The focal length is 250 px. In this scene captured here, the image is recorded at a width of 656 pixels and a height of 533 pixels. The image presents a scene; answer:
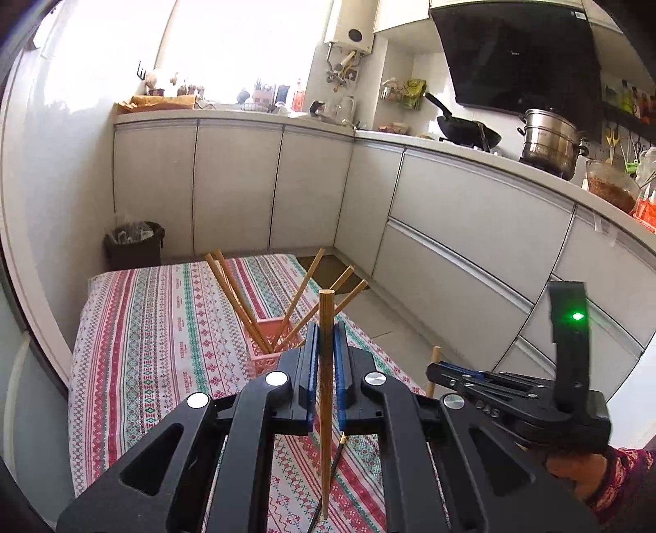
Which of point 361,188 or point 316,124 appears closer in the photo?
point 316,124

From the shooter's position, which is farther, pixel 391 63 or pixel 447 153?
pixel 391 63

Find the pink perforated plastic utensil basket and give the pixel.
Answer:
(269, 349)

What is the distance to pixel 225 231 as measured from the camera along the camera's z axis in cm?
115.7

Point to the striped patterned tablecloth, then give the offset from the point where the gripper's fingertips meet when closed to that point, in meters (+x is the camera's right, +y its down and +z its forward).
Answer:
(135, 328), offset (-0.375, 0.082, 0.248)

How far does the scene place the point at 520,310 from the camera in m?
0.60

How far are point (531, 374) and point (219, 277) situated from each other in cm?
88.0

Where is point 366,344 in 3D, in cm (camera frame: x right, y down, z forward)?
(7.8, 15.4, 49.6)

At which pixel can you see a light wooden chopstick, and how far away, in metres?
(326,328), 0.116 metres

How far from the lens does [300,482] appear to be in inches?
9.06

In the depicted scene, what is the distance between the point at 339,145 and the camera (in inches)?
47.74

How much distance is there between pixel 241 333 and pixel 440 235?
29.69 inches

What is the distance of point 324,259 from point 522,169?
45.79 inches

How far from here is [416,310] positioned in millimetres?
1002

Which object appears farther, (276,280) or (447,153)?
(447,153)

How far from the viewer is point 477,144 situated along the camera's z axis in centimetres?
83.6

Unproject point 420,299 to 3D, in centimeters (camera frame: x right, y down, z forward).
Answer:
(37.7, 12.8, 98.2)

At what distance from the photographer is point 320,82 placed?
143.1 centimetres

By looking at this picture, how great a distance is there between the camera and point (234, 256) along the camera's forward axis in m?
1.25

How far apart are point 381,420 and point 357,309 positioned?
108.8 centimetres
